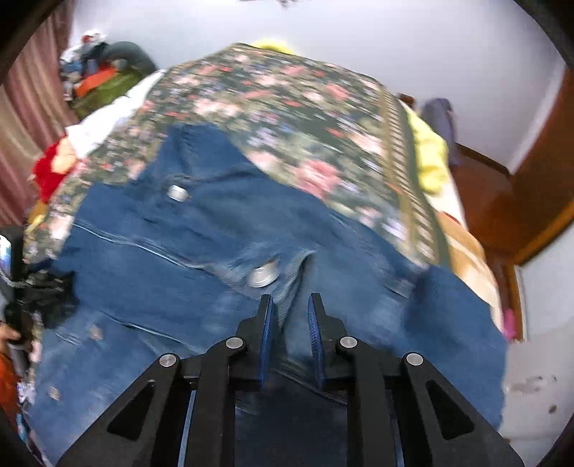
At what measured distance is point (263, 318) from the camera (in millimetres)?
95

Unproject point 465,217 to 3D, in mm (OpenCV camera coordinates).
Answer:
(967, -134, 923)

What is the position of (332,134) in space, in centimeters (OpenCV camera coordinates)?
(6.0, -15.1, 28.0)

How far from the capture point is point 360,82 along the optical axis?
15.80 inches

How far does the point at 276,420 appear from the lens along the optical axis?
0.110 m

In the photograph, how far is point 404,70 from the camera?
893 millimetres

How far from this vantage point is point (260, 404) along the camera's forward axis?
11.8 centimetres

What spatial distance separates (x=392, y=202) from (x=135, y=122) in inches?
23.54

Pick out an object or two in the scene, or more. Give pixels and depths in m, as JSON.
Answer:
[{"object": "metal button", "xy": [263, 277], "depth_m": 0.157}]

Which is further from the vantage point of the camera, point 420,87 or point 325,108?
point 420,87

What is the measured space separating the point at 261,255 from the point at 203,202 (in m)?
0.102

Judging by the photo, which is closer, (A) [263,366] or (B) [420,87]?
(A) [263,366]

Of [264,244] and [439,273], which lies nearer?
[439,273]

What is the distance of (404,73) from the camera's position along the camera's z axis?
2.984ft

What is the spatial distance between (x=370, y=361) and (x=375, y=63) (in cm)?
148.1

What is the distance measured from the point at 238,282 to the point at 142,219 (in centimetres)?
18.0

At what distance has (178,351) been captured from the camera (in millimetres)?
143

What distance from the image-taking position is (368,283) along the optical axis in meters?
0.163
